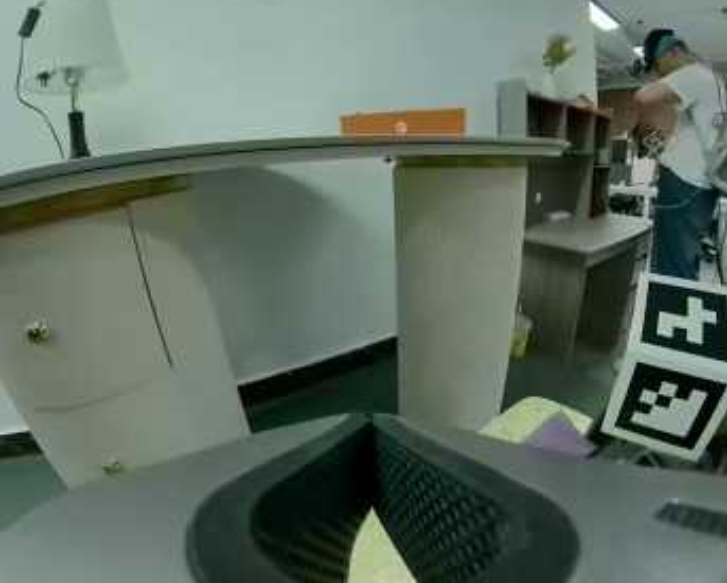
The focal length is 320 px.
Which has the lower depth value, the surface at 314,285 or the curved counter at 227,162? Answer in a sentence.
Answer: Checking the surface at 314,285 against the curved counter at 227,162, the one with less depth is the curved counter at 227,162.
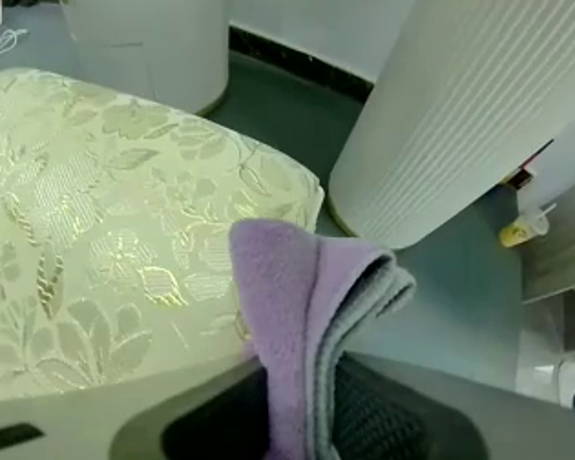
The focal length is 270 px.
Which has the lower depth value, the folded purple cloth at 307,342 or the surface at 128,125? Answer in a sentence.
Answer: Checking the folded purple cloth at 307,342 against the surface at 128,125, the one with less depth is the folded purple cloth at 307,342.
